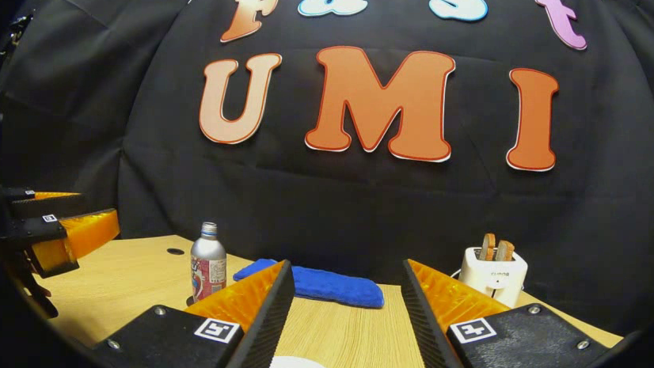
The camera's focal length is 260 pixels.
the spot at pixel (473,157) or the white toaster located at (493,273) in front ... The white toaster located at (493,273)
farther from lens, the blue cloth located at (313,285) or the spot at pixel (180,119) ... The spot at pixel (180,119)
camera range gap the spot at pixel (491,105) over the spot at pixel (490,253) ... 64mm
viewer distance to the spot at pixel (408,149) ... 573mm
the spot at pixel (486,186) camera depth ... 522mm
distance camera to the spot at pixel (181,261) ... 589mm
